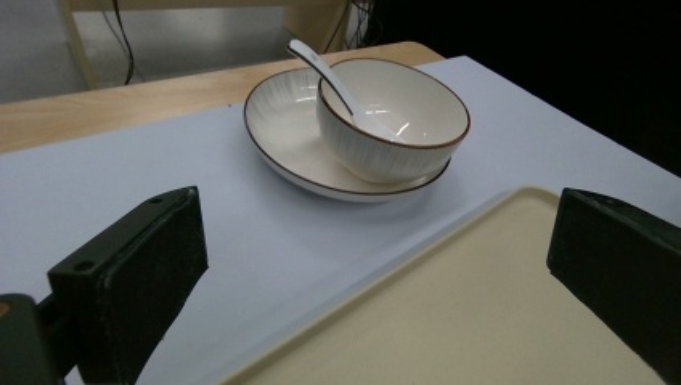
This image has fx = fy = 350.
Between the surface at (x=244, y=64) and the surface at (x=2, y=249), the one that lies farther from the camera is the surface at (x=244, y=64).
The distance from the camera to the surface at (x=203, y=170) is 10.7in.
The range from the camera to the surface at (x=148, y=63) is 64.4in.
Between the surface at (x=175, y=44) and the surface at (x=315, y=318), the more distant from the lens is the surface at (x=175, y=44).
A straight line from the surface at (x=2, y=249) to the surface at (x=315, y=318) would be 7.3in long.
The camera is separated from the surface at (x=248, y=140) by 12.0in.
